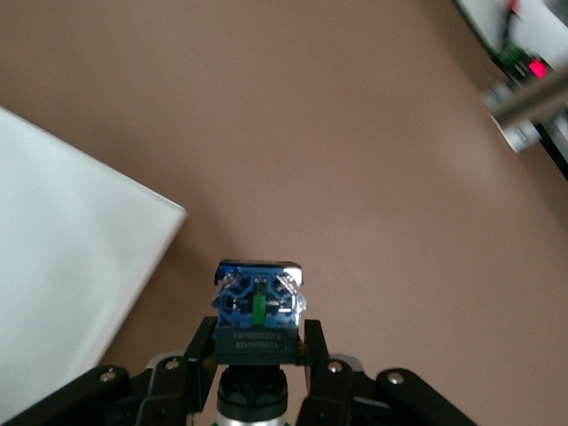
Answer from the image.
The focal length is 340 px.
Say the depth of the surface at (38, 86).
About 393 mm
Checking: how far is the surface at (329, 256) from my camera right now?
About 394 mm
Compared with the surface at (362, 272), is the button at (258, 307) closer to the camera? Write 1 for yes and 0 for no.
1
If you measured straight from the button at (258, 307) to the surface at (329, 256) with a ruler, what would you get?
About 260 mm
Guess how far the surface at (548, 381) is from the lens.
About 392 mm
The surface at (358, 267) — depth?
About 394 mm
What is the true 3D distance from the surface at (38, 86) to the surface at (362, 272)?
About 430 mm
